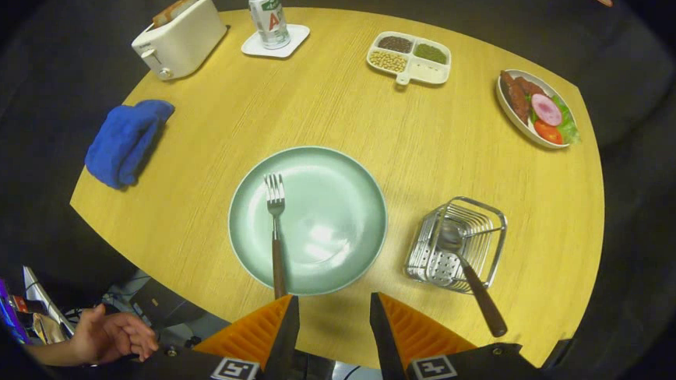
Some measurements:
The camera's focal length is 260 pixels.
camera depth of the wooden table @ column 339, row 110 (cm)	39
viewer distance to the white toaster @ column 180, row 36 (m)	0.34
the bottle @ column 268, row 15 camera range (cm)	34
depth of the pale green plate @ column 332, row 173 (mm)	344
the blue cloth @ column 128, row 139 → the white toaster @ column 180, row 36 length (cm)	27
